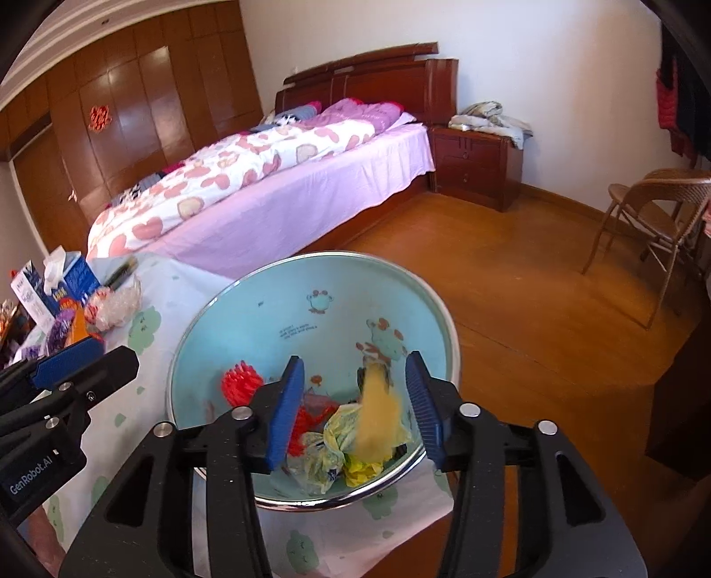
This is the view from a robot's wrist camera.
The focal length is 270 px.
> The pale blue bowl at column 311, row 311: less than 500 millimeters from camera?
Yes
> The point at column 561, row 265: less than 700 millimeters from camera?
No
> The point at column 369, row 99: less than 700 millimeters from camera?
No
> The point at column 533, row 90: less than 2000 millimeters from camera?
Yes
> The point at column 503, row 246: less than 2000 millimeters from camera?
Yes
